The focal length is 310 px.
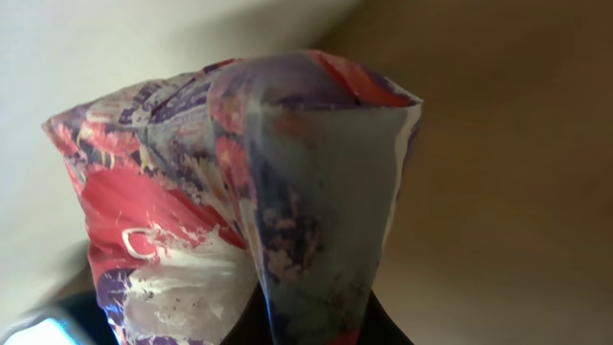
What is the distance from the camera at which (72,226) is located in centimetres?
33.4

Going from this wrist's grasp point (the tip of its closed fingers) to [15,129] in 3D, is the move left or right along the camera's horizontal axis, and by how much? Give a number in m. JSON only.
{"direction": "left", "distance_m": 0.201}

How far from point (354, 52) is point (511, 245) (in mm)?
202

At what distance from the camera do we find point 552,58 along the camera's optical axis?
0.225 m

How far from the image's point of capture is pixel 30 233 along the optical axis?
1.000 ft

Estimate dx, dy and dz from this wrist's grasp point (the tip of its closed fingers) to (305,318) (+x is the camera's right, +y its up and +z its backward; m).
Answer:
(0.000, 0.006, 0.033)

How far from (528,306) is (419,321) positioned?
0.076m

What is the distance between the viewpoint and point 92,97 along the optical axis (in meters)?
0.228

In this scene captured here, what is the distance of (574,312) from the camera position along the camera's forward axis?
0.675ft

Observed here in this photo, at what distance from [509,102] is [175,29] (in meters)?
0.254

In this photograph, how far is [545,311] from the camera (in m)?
0.212

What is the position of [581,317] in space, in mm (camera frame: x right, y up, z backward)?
(184, -97, -204)

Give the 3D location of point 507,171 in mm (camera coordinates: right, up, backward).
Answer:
(151, 0, -228)

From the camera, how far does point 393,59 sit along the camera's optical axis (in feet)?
0.881

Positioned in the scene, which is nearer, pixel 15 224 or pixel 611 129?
pixel 611 129

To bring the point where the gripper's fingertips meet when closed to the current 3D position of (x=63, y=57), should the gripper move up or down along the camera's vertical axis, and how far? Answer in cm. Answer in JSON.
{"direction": "up", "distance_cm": 10.7}

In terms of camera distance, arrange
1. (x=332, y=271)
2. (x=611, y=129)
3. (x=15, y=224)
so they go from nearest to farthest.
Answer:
(x=332, y=271)
(x=611, y=129)
(x=15, y=224)

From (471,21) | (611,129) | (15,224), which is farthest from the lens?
(15,224)

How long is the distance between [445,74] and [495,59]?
0.036 m

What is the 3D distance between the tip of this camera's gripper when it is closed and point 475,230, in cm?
18.9

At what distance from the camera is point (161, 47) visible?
231mm

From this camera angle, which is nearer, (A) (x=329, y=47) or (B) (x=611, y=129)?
(B) (x=611, y=129)

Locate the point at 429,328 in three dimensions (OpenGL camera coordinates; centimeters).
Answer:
(9.7, -12.1, -23.8)

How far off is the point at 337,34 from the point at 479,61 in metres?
0.124

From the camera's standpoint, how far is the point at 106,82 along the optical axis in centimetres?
22.7

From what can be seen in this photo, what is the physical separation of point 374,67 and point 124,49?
196 mm

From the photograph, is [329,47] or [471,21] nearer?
[471,21]
